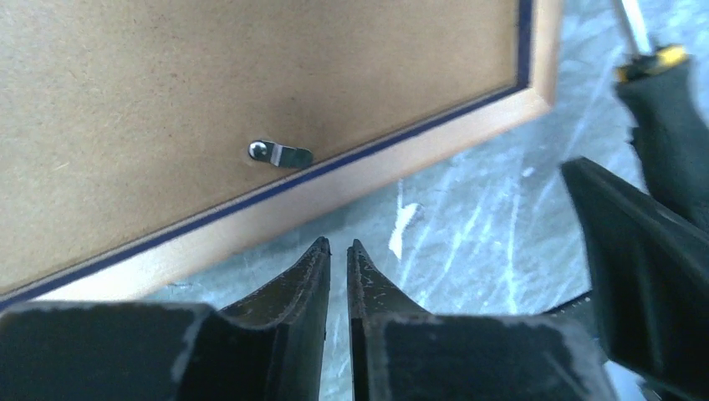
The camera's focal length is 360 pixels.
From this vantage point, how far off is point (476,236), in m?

Approximately 0.209 metres

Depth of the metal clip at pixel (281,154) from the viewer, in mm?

Approximately 125 millimetres

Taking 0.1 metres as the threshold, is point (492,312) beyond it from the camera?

Yes

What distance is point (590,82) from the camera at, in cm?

Approximately 19.4 centimetres

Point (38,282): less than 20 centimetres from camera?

Yes

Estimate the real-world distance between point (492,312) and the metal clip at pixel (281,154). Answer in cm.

Approximately 20.1 centimetres

